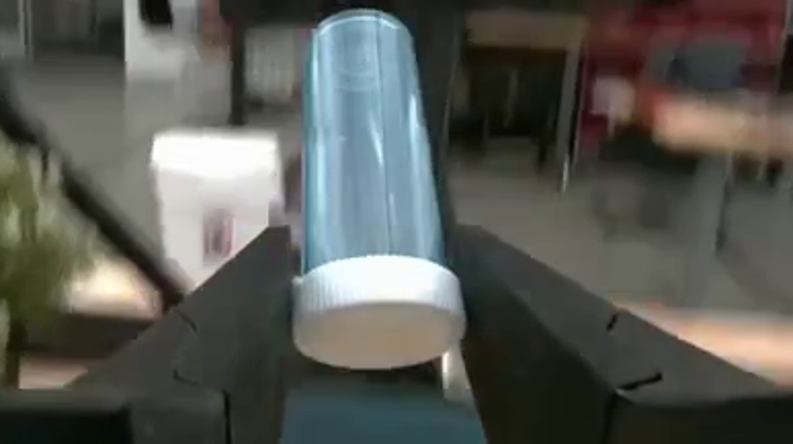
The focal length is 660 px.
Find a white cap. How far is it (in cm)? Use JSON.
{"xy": [376, 301], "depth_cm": 8.7}
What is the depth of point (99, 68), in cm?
522.7
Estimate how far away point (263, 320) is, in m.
0.07
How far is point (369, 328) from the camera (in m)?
0.09
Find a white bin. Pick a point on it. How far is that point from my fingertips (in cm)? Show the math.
Where the fingertips would meet: pixel (368, 251), depth ≈ 10.9 cm
White bin: pixel (216, 166), depth ≈ 220.4 cm
Ahead = object depth - fingertip depth = 220.4 - 10.9 = 209.5 cm
Right of the fingertips ≈ -30.2 cm
Down from the fingertips ≈ 7.6 cm
Total distance = sqrt(ahead^2 + right^2 + down^2) = sqrt(209.5^2 + (-30.2)^2 + 7.6^2) = 211.8 cm
